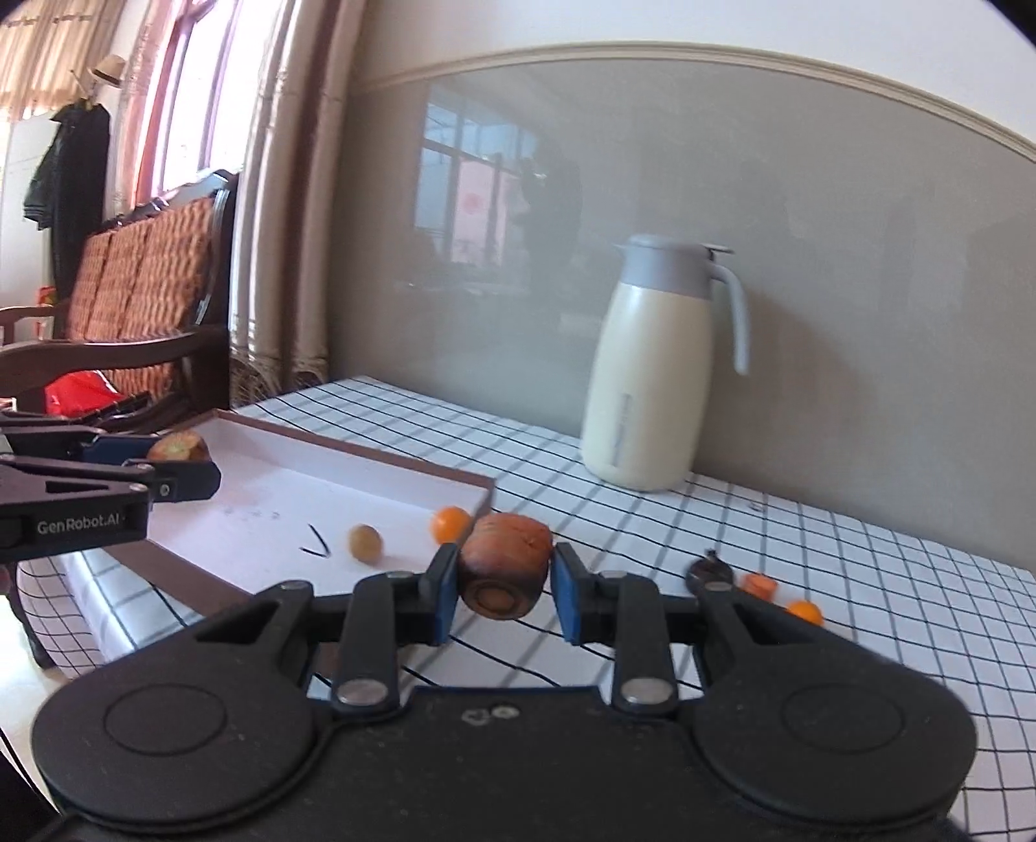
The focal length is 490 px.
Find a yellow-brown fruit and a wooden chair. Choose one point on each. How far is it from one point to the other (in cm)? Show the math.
Yellow-brown fruit: at (365, 542), depth ≈ 34.6 cm
Wooden chair: at (148, 285), depth ≈ 95.2 cm
Offset in the image plane ≈ 95.2 cm
Depth offset = 95.2 − 34.6 = 60.6 cm
Distance = √(offset in the image plane² + depth offset²) = √(95.2² + 60.6²) = 112.9 cm
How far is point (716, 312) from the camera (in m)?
0.538
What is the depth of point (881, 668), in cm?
5.1
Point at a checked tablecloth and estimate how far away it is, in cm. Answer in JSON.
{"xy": [842, 582], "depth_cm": 37.3}
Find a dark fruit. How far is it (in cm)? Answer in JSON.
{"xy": [709, 569], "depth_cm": 34.9}
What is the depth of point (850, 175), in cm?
41.0
